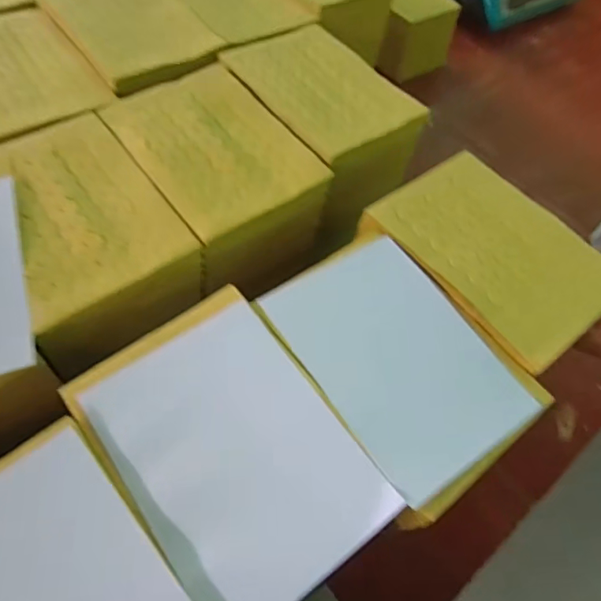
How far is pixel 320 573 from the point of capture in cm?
24.0

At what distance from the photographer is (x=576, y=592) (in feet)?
3.491

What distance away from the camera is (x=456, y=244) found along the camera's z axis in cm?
35.6

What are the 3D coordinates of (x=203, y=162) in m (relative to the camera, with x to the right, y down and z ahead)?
(-0.075, -0.107, 0.383)

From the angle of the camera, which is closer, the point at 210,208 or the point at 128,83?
the point at 210,208

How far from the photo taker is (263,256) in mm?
422

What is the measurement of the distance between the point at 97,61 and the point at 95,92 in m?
0.040

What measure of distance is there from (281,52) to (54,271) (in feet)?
0.964

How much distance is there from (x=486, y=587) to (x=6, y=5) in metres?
1.437

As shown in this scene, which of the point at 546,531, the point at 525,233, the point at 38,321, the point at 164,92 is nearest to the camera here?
the point at 38,321

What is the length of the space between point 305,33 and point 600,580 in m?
1.177

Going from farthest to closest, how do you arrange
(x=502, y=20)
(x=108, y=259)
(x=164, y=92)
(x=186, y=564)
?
(x=502, y=20) → (x=164, y=92) → (x=108, y=259) → (x=186, y=564)

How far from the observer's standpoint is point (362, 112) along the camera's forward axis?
43.0cm

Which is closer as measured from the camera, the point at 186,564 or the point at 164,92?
the point at 186,564

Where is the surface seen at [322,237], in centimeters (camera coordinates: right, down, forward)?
(2.0, -5.8, 45.2)

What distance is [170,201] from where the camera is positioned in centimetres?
36.0

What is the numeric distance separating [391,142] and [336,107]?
5.7cm

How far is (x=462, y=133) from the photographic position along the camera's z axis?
2.535 feet

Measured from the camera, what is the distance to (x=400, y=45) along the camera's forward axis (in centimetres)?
78.4

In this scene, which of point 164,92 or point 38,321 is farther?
point 164,92

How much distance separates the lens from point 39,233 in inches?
13.19

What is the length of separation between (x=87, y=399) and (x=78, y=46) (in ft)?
1.124

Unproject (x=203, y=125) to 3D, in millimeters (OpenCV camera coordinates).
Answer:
(-79, -143, 405)
